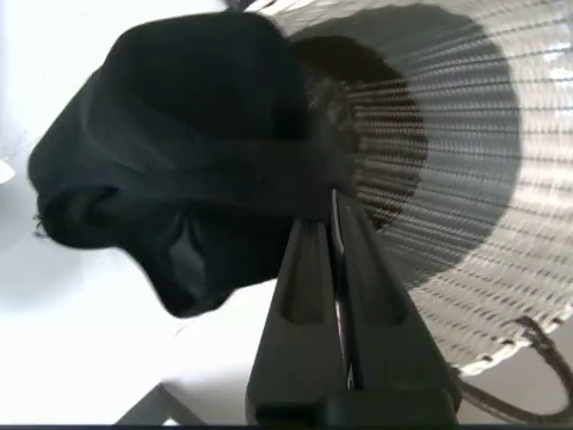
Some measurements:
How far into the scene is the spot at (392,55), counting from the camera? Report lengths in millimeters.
523 mm or so.
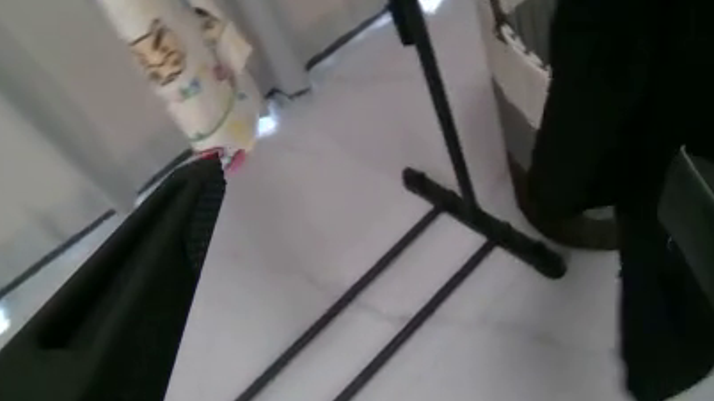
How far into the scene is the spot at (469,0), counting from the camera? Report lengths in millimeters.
1629 mm or so.
